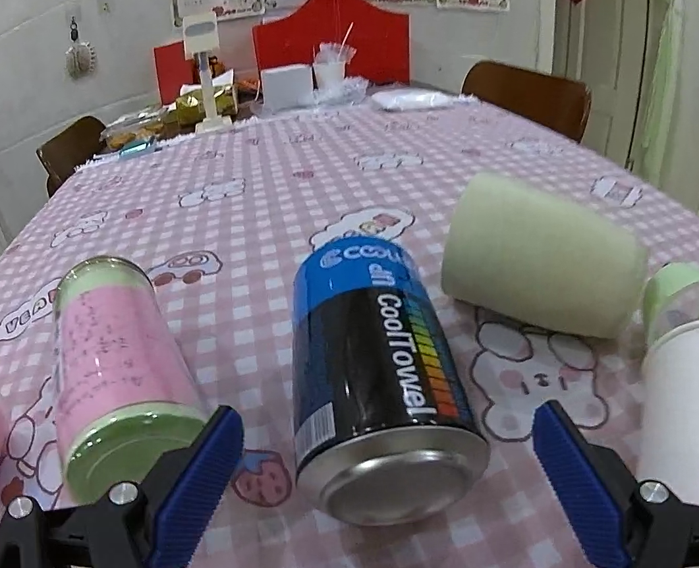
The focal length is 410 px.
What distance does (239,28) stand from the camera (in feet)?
3.27

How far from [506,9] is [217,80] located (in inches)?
40.48

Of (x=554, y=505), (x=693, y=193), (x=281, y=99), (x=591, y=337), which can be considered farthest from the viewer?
(x=693, y=193)

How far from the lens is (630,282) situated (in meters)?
0.16

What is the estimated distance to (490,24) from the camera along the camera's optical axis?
113.6 centimetres

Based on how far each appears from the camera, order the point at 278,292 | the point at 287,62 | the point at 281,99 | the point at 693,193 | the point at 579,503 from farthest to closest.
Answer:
the point at 693,193
the point at 287,62
the point at 281,99
the point at 278,292
the point at 579,503

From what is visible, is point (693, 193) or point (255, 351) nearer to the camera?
point (255, 351)

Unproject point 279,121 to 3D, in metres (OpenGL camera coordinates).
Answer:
(-0.131, 0.293, -0.689)

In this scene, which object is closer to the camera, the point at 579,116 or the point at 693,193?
the point at 579,116

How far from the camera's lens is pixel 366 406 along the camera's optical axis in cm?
11.2

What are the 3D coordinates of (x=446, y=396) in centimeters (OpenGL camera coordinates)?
(2.9, -3.3, -11.6)

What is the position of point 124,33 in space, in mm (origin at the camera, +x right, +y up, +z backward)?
(-683, 739, -900)

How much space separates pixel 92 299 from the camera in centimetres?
16.3

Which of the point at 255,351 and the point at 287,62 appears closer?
the point at 255,351

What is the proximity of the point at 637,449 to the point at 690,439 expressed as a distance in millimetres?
60

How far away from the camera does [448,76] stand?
48.40 inches

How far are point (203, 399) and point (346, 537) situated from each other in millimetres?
104

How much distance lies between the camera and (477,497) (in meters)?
0.14

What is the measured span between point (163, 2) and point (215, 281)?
1113 millimetres

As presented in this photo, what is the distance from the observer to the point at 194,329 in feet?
0.80

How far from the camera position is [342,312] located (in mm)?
147

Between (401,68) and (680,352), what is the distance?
3.521 feet

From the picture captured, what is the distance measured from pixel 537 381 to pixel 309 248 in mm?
192
